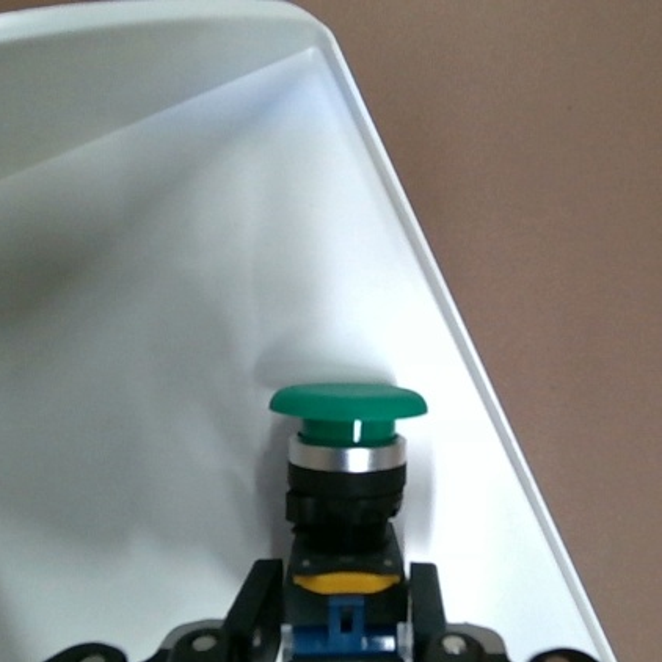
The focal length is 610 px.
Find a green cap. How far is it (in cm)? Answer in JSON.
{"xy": [345, 414], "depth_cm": 13.7}
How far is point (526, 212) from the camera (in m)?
0.257
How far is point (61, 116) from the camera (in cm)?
13.7
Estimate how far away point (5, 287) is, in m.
0.156
